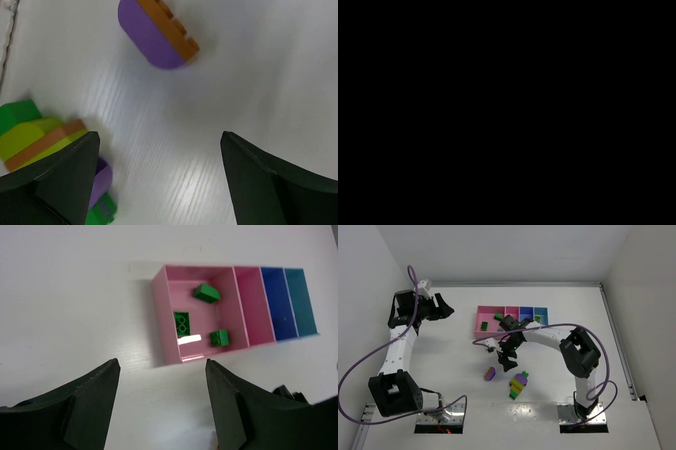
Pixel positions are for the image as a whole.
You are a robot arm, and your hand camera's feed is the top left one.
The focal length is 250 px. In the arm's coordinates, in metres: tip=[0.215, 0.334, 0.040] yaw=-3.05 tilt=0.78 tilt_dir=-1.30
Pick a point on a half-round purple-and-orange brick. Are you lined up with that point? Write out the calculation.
Half-round purple-and-orange brick: at (155, 27)
Spot straight below the gripper: (171, 124)
Gap right in the image ≈ -0.007 m
Gap up in the image ≈ 0.070 m
Image right, in the arm's axes = (cos(yaw), sin(yaw)) = (cos(-3.05), sin(-3.05)) = (-0.996, -0.091)
Image up, in the arm's axes = (-sin(yaw), cos(yaw)) = (0.091, -0.996)
Move = gap right · image right + gap up · image up = -0.007 · (-0.996, -0.091) + 0.070 · (0.091, -0.996) = (0.013, -0.069) m
Target = tip + move = (0.215, 0.334) + (0.013, -0.069) = (0.228, 0.265) m
Length of the move = √(0.013² + (-0.069)²) = 0.070 m
Lined up (within 0.02 m)? 0.070 ≥ 0.02, so no
